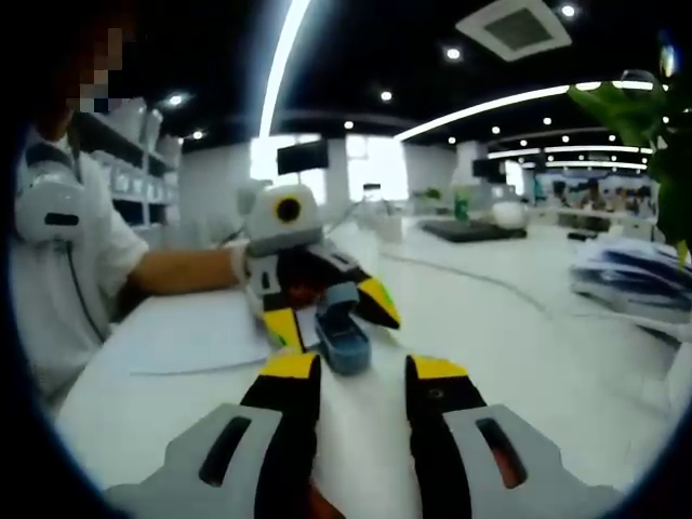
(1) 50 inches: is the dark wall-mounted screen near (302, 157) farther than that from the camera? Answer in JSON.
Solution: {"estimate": true}
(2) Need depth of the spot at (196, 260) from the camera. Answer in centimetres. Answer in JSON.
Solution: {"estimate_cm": 29.2}
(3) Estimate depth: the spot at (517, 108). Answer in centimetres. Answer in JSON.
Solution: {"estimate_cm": 317.6}
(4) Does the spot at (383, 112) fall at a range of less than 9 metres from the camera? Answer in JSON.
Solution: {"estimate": true}
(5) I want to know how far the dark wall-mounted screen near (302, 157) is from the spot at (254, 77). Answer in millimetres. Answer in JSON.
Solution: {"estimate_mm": 1674}
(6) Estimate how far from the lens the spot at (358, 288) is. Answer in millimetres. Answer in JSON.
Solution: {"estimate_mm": 181}
